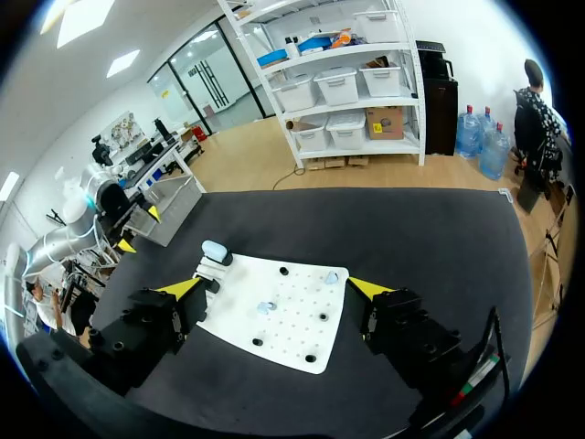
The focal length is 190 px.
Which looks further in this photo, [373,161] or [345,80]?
[373,161]

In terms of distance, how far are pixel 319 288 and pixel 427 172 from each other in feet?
5.091

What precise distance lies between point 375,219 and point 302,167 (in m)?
1.597

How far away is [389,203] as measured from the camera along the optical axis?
1.040 feet

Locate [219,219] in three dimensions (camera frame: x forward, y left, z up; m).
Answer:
(0.479, 0.157, -0.014)

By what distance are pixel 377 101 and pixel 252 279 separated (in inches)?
54.72

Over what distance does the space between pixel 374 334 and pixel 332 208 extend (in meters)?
0.310

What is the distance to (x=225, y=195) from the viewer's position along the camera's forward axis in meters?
0.543

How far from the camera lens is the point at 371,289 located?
83 mm

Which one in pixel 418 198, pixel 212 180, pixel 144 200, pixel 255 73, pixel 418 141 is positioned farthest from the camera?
pixel 255 73

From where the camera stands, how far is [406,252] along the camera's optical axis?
246 mm

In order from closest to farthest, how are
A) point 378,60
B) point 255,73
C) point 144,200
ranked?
point 144,200 → point 378,60 → point 255,73

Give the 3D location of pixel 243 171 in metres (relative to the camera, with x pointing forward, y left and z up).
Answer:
(2.276, 0.454, 0.509)

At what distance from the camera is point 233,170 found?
7.894ft

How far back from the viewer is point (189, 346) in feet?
0.855

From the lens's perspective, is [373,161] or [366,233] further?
[373,161]

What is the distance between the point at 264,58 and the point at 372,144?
3.678 ft

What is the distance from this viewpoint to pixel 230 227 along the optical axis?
1.448 feet

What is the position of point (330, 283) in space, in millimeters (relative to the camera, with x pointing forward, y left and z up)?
(261, -71, -102)

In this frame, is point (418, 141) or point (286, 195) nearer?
point (286, 195)

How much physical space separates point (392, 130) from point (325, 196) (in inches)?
55.39

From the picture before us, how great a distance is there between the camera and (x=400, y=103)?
3.342ft

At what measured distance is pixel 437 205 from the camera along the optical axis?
0.880 ft
